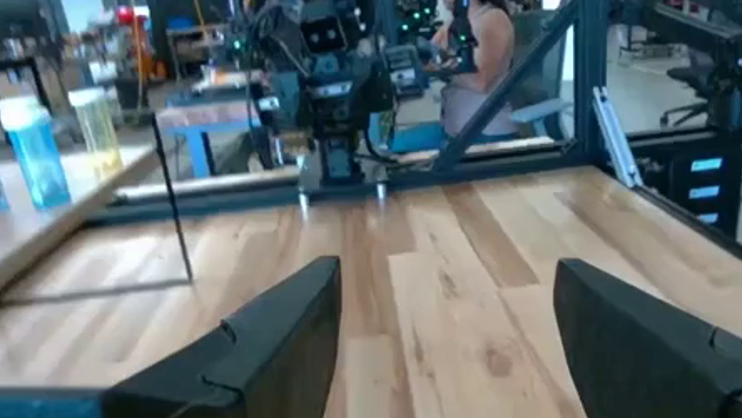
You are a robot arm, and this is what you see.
Tell me how much farther the gripper must advance to line up with the bottle seen at (25, 121). Measure in centimetres. 24.1 centimetres in the pointing direction.
Identify whether the bottle seen at (25, 121) is left or right of the gripper in the image. Left, no doubt.
